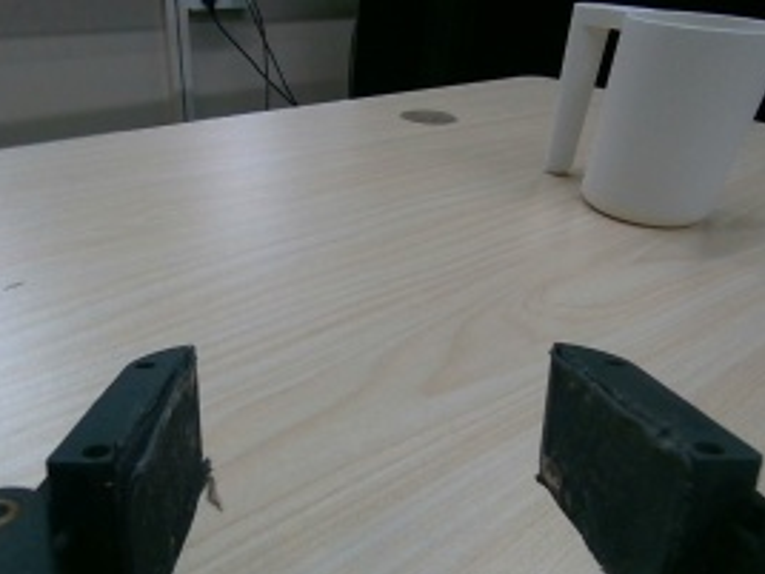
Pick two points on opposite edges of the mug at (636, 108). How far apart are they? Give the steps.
Actual size: about 10.3 cm
Endpoints: (559, 93), (746, 131)
Apparent size = sqrt((746 - 559)^2 + (131 - 93)^2) = 191 px
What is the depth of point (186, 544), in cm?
15.2
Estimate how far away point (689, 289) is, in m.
0.273
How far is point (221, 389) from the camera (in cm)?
20.3
